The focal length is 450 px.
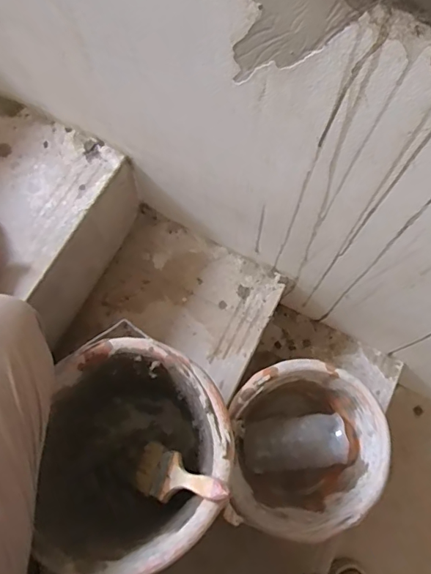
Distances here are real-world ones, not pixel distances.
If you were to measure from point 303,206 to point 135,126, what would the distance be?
22.9 cm

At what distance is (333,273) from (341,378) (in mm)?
179

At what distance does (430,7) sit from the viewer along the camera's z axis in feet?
0.81

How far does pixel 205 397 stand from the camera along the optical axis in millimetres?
549

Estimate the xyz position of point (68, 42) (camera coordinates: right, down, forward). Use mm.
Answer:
(-145, -242, 440)

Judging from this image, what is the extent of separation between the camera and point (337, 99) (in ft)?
1.14

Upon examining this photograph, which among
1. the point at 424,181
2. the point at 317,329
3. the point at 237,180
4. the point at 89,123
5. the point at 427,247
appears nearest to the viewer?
the point at 424,181

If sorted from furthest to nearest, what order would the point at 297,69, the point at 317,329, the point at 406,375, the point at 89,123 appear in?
the point at 406,375 → the point at 317,329 → the point at 89,123 → the point at 297,69

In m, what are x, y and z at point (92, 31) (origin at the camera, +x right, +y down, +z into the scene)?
(-0.112, -0.234, 0.405)

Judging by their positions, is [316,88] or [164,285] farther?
[164,285]

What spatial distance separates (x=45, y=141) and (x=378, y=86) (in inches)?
18.77

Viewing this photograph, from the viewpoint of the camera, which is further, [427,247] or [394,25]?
[427,247]

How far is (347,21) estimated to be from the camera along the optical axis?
0.28m

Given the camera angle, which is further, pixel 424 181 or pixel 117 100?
pixel 117 100

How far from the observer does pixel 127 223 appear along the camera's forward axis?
0.74 meters

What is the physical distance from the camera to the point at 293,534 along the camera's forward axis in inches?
25.39

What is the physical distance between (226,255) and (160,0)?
45.5 centimetres

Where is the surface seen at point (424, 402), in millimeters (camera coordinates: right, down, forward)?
(474, 260, 1015)

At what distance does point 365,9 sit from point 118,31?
225 mm

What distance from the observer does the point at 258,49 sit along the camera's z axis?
13.53 inches

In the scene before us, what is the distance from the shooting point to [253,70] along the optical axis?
36.6 cm

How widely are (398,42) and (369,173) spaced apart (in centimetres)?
14.5

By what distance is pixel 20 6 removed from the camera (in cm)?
43.2
